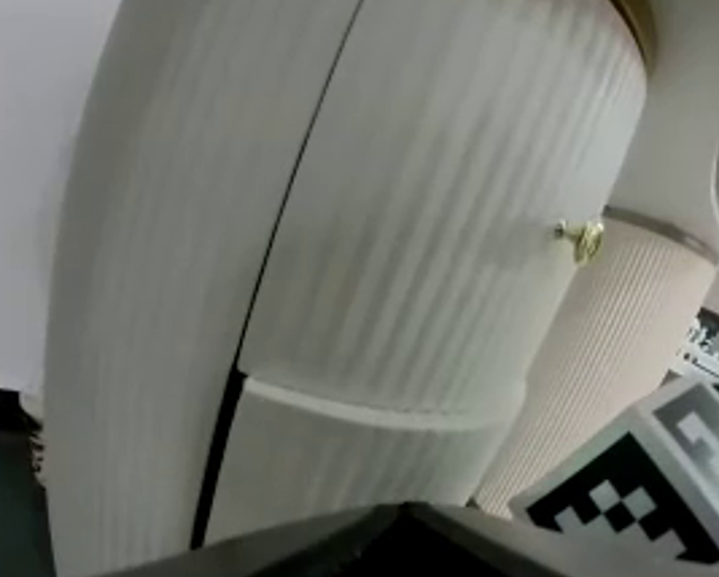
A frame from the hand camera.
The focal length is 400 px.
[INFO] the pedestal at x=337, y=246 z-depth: 5.8 in
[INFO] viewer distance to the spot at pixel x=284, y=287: 5.9 in
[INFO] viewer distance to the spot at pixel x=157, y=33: 5.8 in
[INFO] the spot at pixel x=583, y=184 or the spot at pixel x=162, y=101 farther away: the spot at pixel x=583, y=184
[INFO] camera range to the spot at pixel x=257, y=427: 6.4 in
